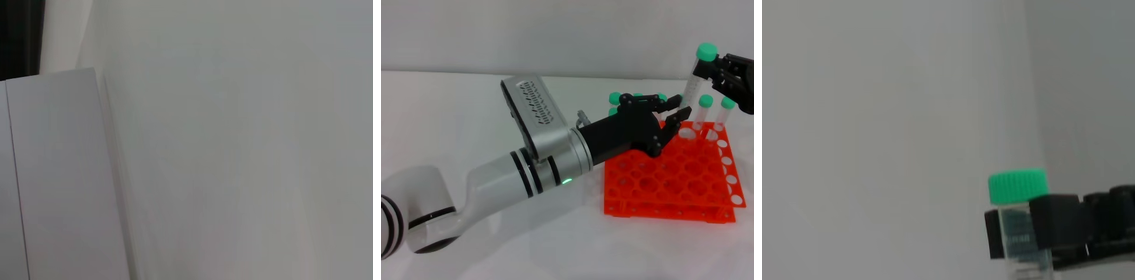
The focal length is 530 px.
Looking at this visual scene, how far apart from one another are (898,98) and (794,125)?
12.4 centimetres

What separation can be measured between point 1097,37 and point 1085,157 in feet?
0.48

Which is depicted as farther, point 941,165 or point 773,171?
point 941,165

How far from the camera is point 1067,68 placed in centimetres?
67.8

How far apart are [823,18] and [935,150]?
6.34 inches

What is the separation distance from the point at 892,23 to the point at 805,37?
112 millimetres

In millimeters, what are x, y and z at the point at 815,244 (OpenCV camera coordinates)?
(-91, 72, 356)

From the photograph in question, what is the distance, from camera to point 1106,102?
2.133 ft

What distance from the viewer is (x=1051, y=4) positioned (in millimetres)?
697

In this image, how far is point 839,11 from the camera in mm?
421

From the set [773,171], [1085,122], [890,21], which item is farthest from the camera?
[1085,122]

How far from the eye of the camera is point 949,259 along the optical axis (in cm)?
48.1

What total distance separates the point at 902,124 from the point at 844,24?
9.7 centimetres

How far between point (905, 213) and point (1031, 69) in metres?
0.34

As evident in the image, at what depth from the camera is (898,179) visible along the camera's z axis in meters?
0.44

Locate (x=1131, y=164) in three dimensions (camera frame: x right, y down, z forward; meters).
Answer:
(0.212, 0.029, 0.630)

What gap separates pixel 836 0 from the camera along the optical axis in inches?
16.53

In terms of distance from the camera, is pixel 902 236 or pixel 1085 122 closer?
pixel 902 236

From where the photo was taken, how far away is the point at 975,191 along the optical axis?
53.9 cm

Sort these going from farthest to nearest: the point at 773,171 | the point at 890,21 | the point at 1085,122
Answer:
the point at 1085,122, the point at 890,21, the point at 773,171

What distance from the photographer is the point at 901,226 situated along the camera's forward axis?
0.44m

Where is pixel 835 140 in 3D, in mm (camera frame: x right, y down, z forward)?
(-84, 0, 389)
